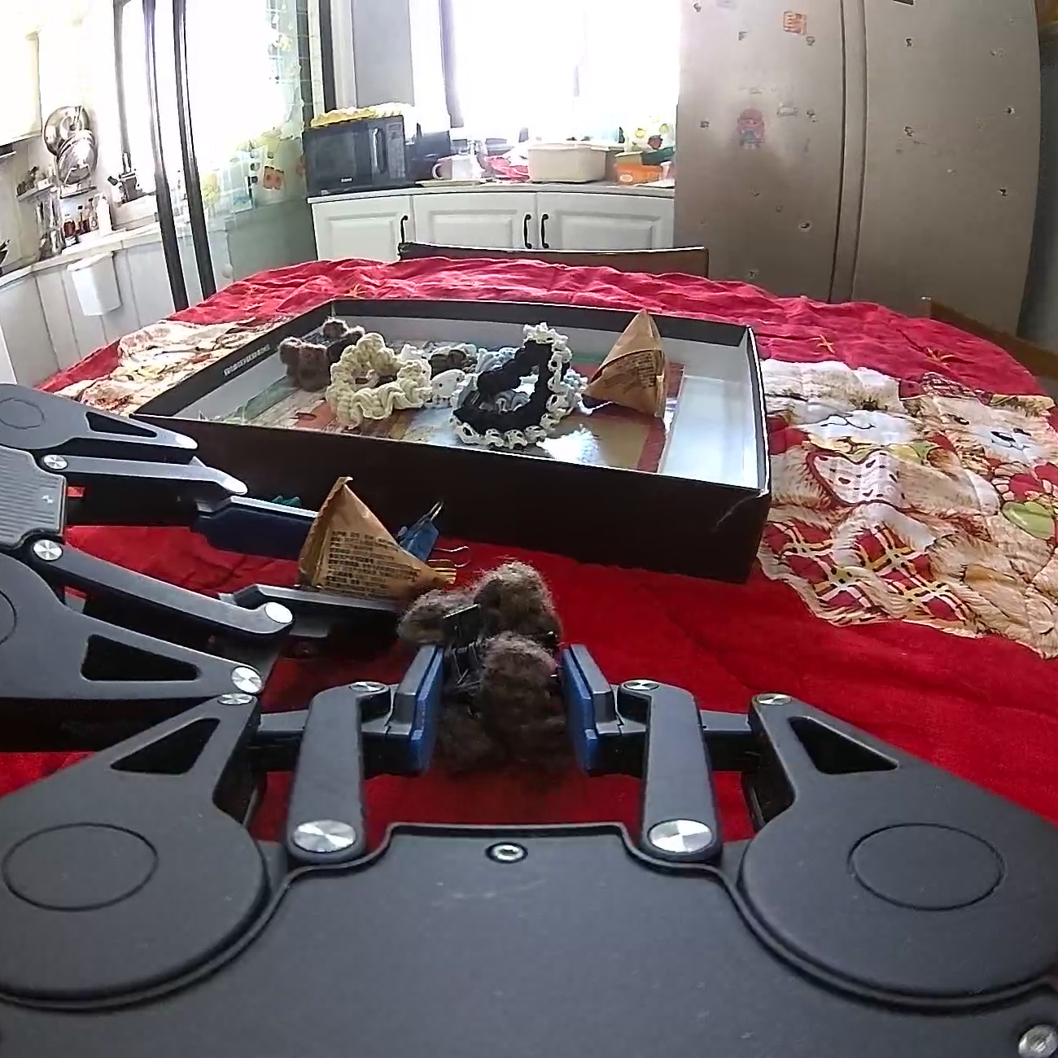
**Question:** If this photo were rotated 180 degrees, which side would the cream scrunchie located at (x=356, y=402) be on, left or right?
**Answer:** right

**Question:** Which is nearer to bumping into the top border of the picture: the fuzzy brown hair clip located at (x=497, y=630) or the cream scrunchie?
**Answer:** the cream scrunchie

**Question:** If an object at the centre and the cream scrunchie were listed from right to left, would the cream scrunchie be listed after or before the centre object?
**Answer:** after

**Question:** When rendering a z-buffer whose values increase with distance from the camera, which has the larger value, the cream scrunchie or the fuzzy brown hair clip?
**Answer:** the cream scrunchie

